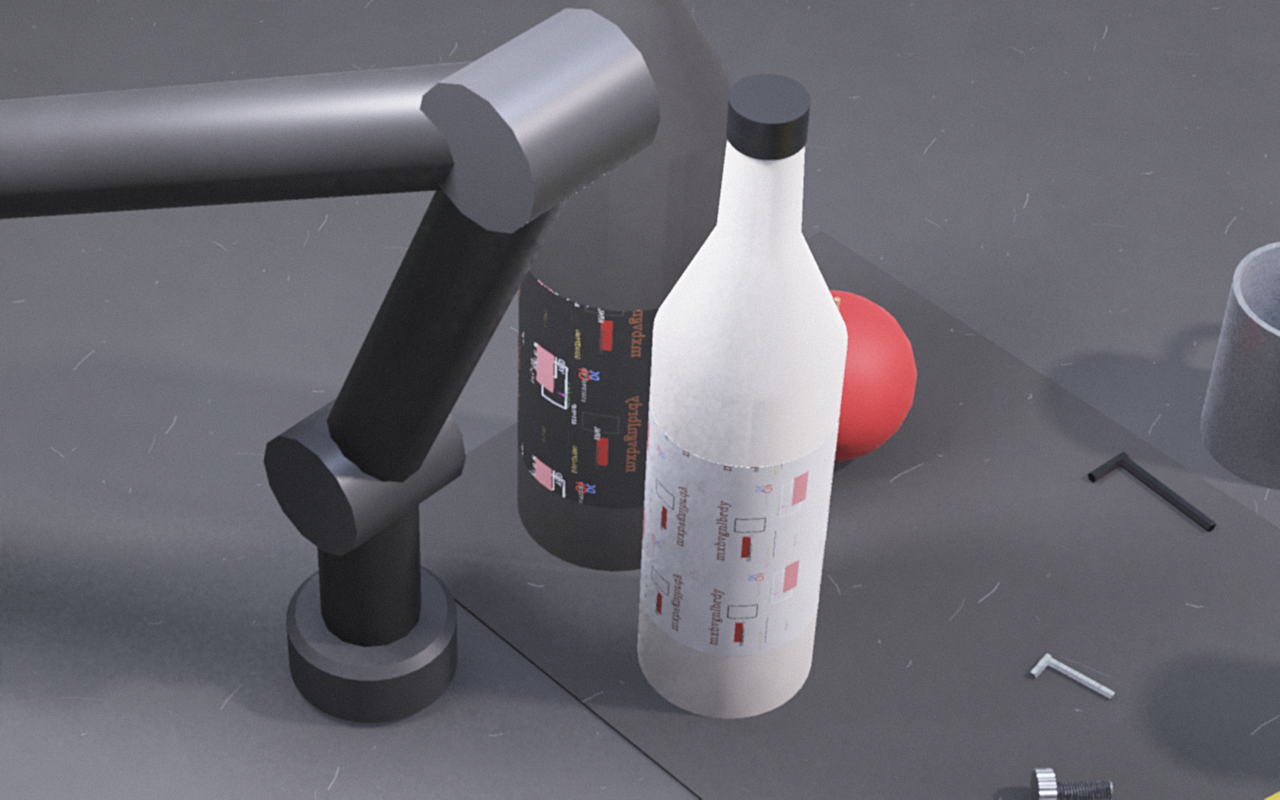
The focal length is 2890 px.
distance from camera to the hex key at (1070, 674)	125 cm.
camera range to the point at (1171, 750)	123 cm.
closer: the point at (736, 554) or the point at (974, 256)	The point at (736, 554).
distance from camera to the point at (391, 617)	120 cm.
straight-line distance the bolt at (1066, 790) to the hex key at (1070, 674)	7 cm.
